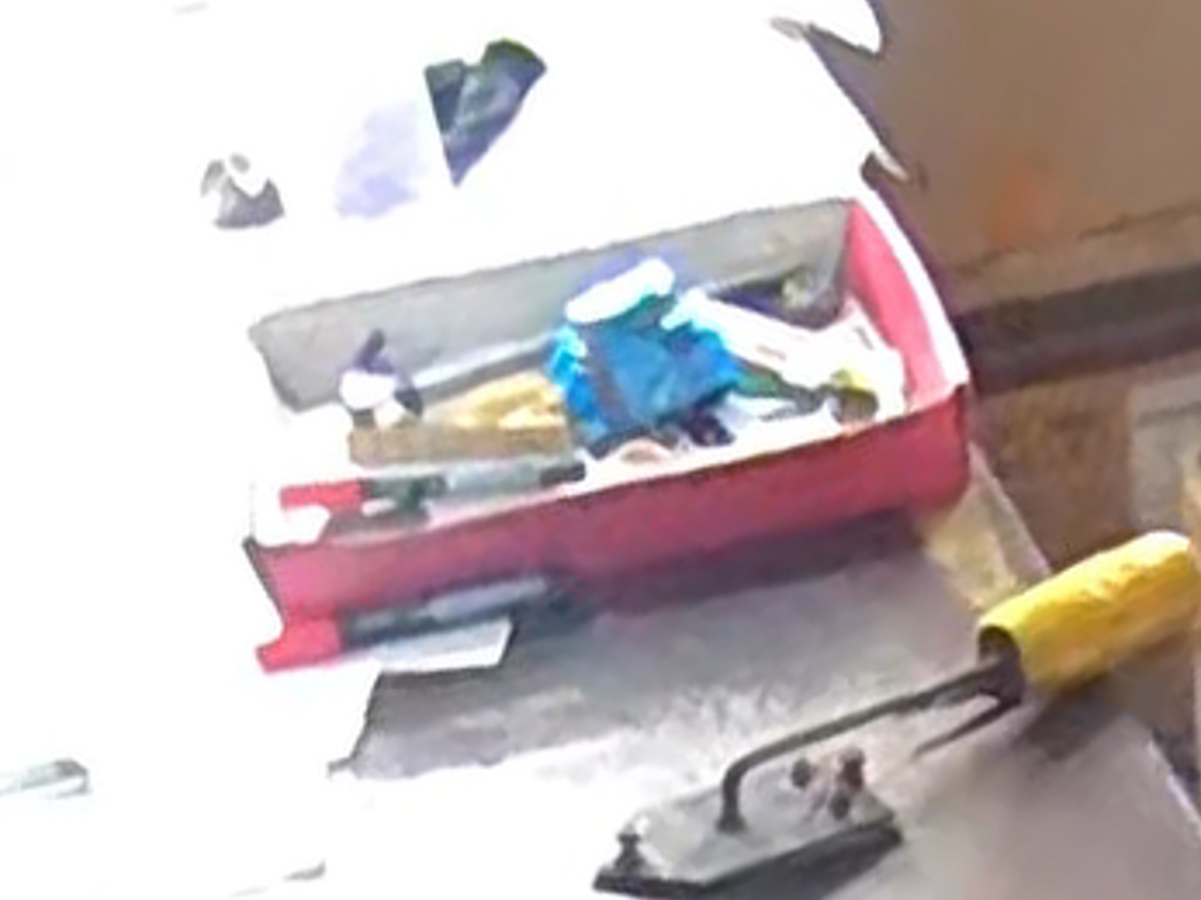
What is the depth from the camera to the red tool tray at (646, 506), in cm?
114.9
